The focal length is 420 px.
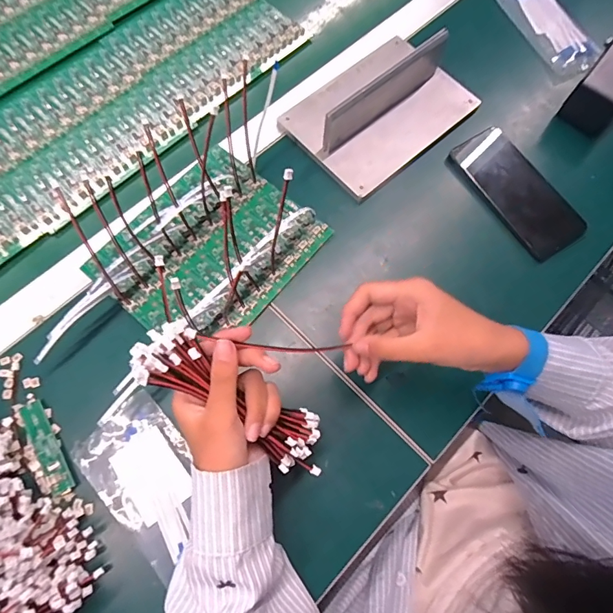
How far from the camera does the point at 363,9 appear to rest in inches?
20.36

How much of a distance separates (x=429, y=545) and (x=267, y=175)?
432 mm

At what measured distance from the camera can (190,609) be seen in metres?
0.282

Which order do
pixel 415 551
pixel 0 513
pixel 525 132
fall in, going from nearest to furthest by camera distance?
pixel 0 513 < pixel 415 551 < pixel 525 132

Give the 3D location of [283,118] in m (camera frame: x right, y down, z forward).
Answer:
(-0.026, -0.211, 0.467)

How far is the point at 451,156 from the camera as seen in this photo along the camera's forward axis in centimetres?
46.0

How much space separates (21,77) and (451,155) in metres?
0.500

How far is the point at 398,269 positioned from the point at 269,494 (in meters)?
0.248

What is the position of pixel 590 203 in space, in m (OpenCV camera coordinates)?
(0.299, -0.109, 0.440)

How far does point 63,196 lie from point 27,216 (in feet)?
0.133

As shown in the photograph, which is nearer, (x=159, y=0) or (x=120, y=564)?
(x=120, y=564)

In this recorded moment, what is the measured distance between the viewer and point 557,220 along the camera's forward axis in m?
0.439

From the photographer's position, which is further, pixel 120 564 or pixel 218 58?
pixel 218 58

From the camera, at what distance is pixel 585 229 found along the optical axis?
43.3 cm

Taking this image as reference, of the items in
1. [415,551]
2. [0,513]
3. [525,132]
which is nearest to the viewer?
[0,513]

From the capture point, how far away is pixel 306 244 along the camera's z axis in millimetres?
427

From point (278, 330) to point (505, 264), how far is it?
252 mm

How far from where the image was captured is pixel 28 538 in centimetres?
32.3

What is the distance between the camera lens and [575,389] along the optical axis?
0.327 meters

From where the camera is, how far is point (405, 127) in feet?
1.532

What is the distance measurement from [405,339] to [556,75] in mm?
429

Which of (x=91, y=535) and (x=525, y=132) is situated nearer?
(x=91, y=535)

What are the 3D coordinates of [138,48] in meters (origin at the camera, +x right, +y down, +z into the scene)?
(-0.202, -0.309, 0.500)
